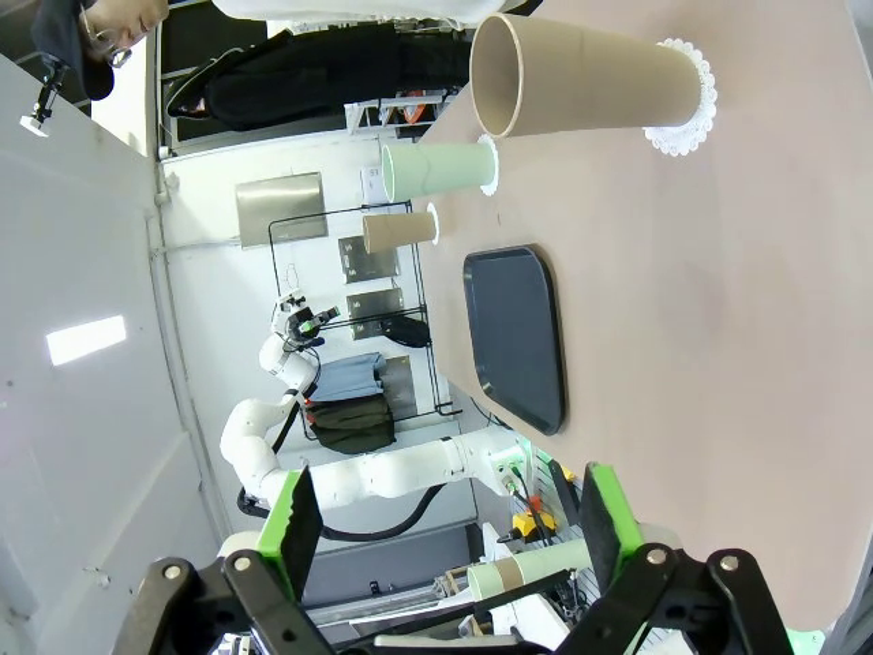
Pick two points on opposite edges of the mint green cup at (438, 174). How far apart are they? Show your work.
True size ≈ 7.1 cm
Edges: (438, 145), (439, 193)
Size in pixels = √((439 - 438)² + (193 - 145)²) = 48 px
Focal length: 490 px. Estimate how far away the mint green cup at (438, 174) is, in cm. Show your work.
Depth = focal length · true size / size in pixels = 490 · 7.1 / 48 = 72.5 cm
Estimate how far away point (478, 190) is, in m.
0.80
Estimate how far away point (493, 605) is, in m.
0.81
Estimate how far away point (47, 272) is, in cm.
205.2
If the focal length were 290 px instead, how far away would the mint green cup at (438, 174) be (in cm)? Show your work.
Depth = focal length · true size / size in pixels = 290 · 7.1 / 48 = 42.9 cm
